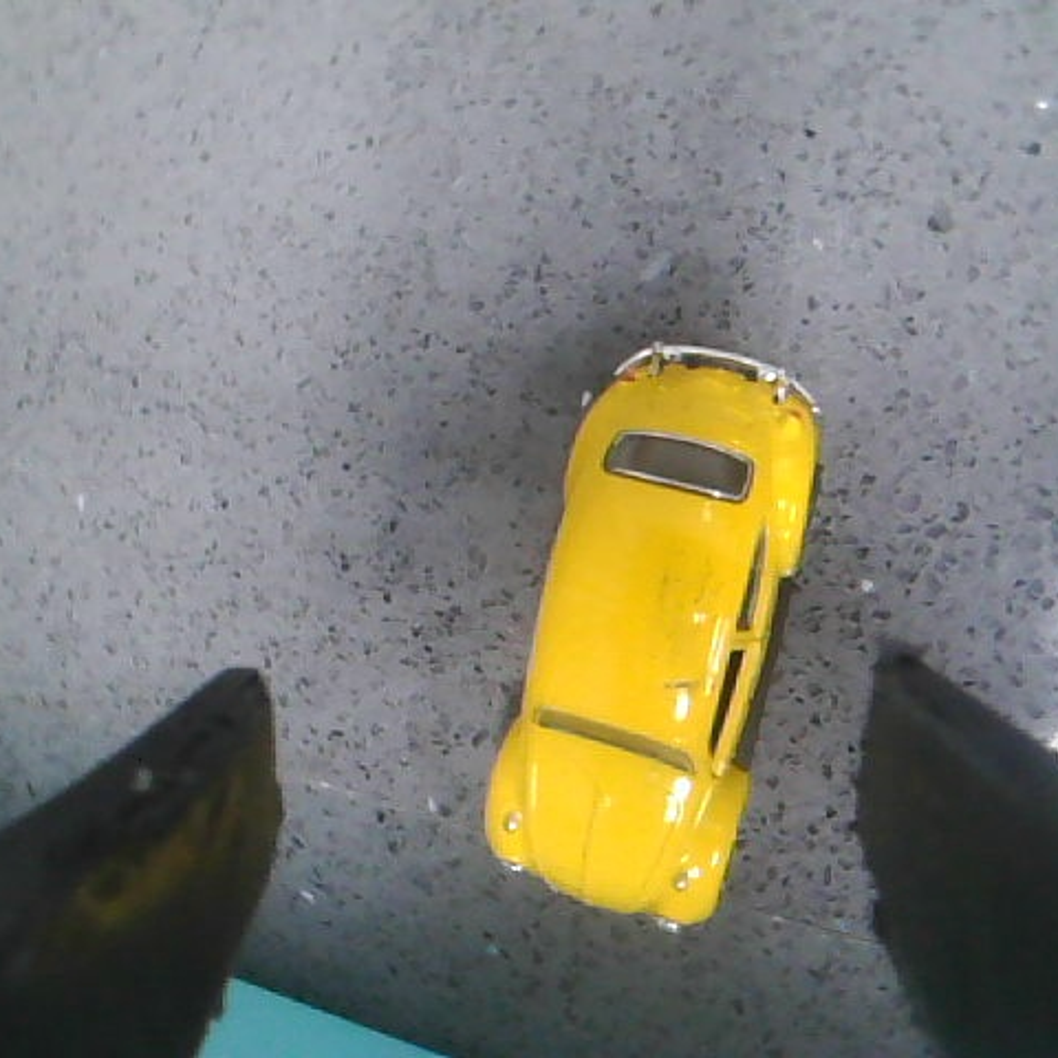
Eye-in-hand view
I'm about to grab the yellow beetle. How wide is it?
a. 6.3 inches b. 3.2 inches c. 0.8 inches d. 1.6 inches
d
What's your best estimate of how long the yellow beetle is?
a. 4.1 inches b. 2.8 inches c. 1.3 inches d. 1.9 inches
a
